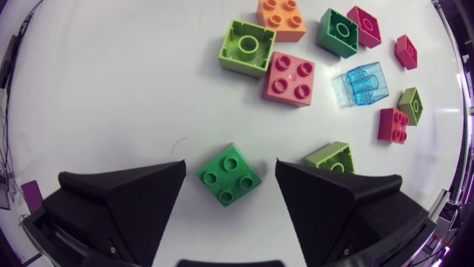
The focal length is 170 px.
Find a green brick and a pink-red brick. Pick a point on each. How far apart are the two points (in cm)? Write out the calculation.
Green brick: pixel (229, 176), depth ≈ 11.0 cm
Pink-red brick: pixel (288, 78), depth ≈ 10.3 cm
Gap in the image plane ≈ 7.6 cm
Depth gap = 11.0 - 10.3 = 0.7 cm
Straight-line distance = √(gap in the image plane² + depth gap²) = √(7.6² + 0.7²) = 7.6 cm
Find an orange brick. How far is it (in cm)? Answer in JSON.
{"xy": [282, 17], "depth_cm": 10.3}
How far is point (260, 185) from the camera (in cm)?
12.2
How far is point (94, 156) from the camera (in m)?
0.126
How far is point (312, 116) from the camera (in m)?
0.121
